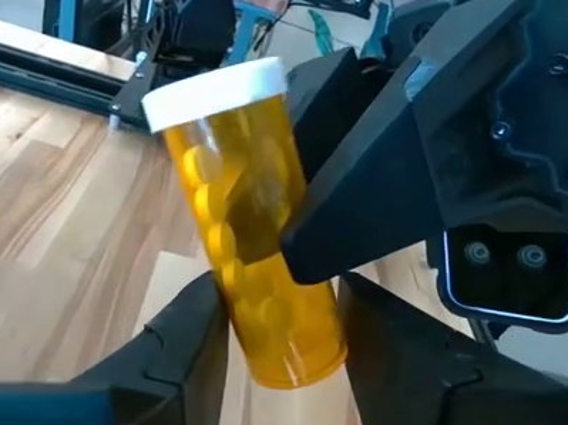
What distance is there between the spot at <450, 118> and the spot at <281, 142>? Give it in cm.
3.6 cm.
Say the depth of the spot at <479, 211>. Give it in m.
0.105 m.
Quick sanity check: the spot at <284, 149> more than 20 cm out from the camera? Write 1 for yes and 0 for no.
0
